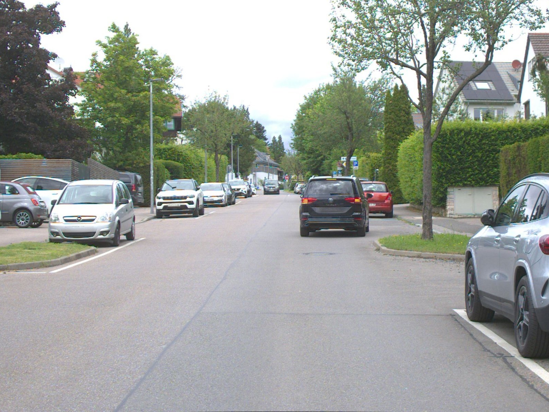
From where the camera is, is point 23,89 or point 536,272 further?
point 23,89

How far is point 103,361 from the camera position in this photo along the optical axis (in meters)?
10.1

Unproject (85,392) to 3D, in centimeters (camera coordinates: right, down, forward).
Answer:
(-140, 137, 871)

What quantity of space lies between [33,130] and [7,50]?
4624 mm

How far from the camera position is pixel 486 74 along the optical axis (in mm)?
25106

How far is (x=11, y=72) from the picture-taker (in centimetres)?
6431

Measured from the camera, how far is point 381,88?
79503mm

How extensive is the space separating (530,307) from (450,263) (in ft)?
36.4

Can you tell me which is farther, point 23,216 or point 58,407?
point 23,216

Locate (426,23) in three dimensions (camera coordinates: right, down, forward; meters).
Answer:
(3.04, -3.63, 23.53)

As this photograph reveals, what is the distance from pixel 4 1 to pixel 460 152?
31198 millimetres

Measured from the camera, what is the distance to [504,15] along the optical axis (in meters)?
24.3

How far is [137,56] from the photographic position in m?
68.3

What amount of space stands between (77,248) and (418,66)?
820 cm

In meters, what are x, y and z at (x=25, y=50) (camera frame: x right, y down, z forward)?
(-13.68, -8.46, 64.76)

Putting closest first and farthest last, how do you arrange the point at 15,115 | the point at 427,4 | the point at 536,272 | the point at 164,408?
the point at 164,408 < the point at 536,272 < the point at 427,4 < the point at 15,115

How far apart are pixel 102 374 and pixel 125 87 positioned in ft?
196

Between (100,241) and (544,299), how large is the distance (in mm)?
21347

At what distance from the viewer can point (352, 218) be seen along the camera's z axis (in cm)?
3064

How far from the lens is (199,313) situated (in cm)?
1358

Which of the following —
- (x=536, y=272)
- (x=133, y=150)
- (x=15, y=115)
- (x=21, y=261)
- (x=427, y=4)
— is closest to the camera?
(x=536, y=272)

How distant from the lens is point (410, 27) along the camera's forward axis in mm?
23246

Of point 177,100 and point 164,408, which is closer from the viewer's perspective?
point 164,408
